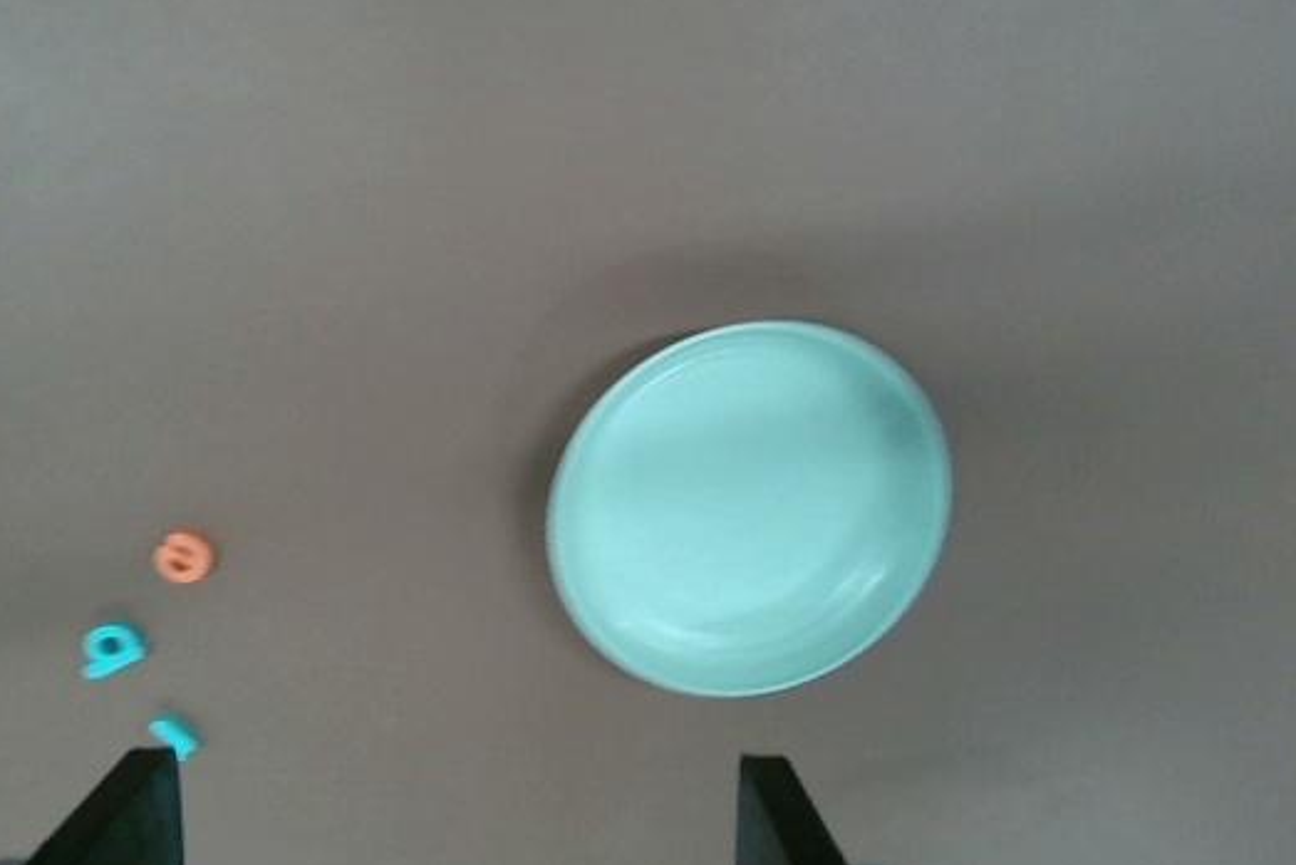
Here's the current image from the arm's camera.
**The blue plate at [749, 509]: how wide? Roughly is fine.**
199 mm

